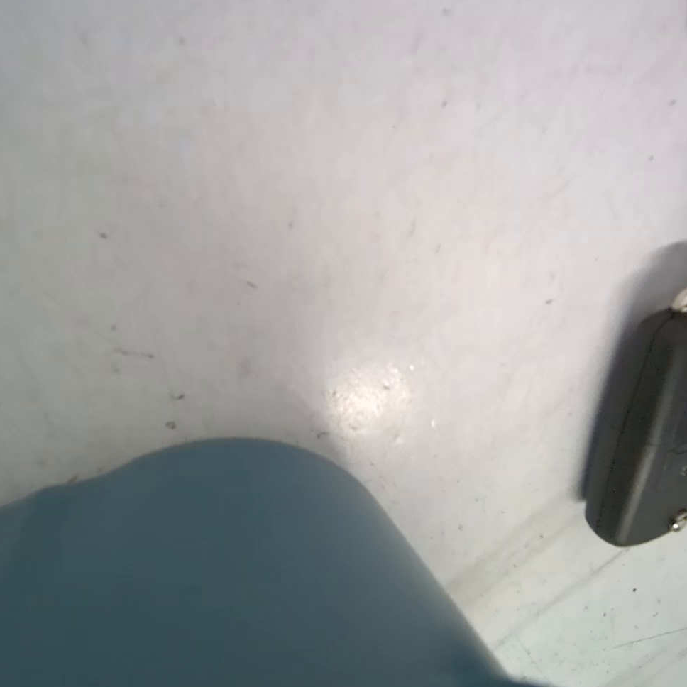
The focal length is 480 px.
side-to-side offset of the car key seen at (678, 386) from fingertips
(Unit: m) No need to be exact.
0.08 right
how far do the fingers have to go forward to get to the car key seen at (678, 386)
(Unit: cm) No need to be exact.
3
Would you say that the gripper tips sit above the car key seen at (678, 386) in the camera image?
no
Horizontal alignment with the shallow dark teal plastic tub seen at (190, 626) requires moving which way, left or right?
left
